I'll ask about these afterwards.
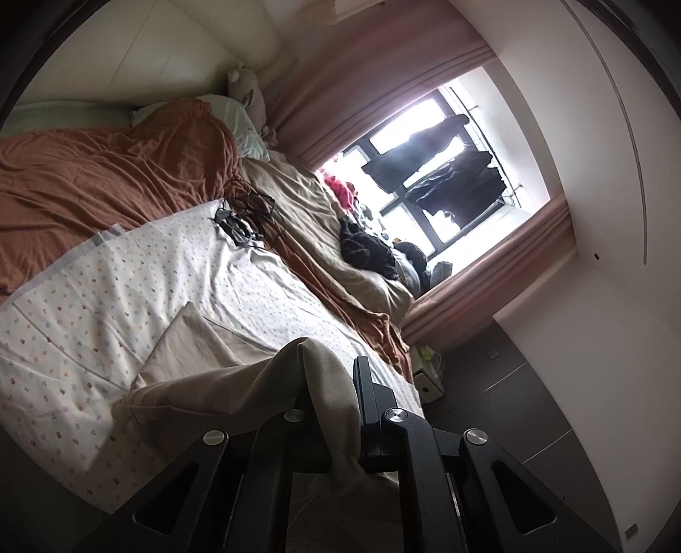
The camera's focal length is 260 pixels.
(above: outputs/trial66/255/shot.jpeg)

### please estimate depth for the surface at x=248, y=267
2.4 feet.

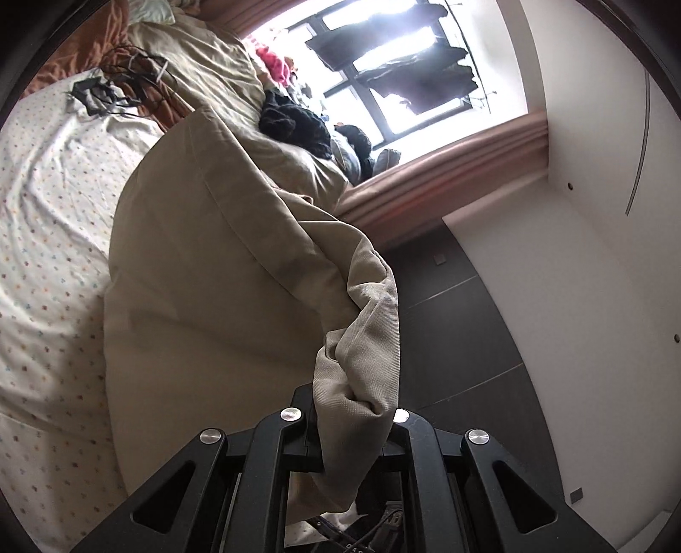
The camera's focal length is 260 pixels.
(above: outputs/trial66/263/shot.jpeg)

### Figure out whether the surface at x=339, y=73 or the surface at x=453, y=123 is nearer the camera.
The surface at x=339, y=73.

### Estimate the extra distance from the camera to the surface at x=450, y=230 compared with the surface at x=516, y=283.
1.4 feet.

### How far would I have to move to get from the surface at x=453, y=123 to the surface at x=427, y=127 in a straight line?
0.9 feet.

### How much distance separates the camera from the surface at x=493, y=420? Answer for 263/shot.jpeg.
4.1 feet.

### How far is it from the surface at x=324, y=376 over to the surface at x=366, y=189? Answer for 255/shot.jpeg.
8.6 feet.

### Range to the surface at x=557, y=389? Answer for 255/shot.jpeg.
4.3 feet.

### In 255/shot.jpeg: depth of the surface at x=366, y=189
8.1 feet.

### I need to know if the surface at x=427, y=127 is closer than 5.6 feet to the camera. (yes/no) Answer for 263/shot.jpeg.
No.

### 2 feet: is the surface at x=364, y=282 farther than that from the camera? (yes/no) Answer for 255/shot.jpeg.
Yes.

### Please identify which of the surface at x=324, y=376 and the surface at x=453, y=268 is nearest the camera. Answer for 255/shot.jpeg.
The surface at x=324, y=376.

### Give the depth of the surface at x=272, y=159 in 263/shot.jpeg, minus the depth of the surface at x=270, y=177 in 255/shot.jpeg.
-0.9 feet.

